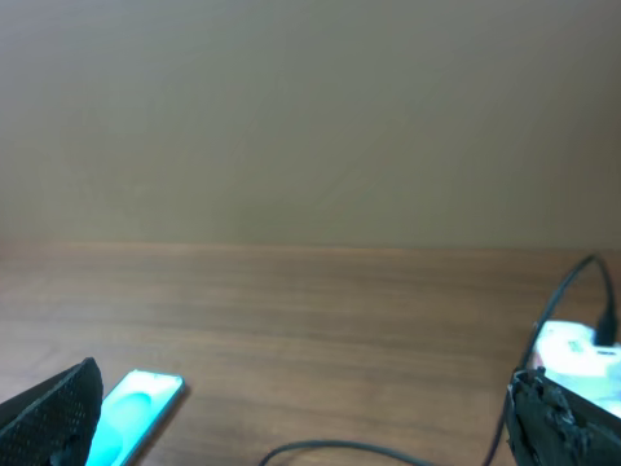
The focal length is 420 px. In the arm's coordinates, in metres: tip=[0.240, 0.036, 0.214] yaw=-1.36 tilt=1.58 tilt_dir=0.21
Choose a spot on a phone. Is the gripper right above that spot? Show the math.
Phone: at (146, 395)
Where the gripper would land: below the picture
Error right in the picture ~ -0.172 m
Error up in the picture ~ 0.229 m
Picture right, in the arm's axes = (cos(yaw), sin(yaw)) = (cos(-1.36), sin(-1.36)) = (0.209, -0.978)
Picture up, in the arm's axes = (-sin(yaw), cos(yaw)) = (0.978, 0.209)
Move = error right * picture right + error up * picture up = -0.172 * (0.209, -0.978) + 0.229 * (0.978, 0.209) = (0.188, 0.216) m
Target = tip + move = (0.240, 0.036) + (0.188, 0.216) = (0.428, 0.252) m
Length of the move = sqrt(0.188**2 + 0.216**2) = 0.286 m
Lined up (within 0.02 m)? 0.286 >= 0.02, so no
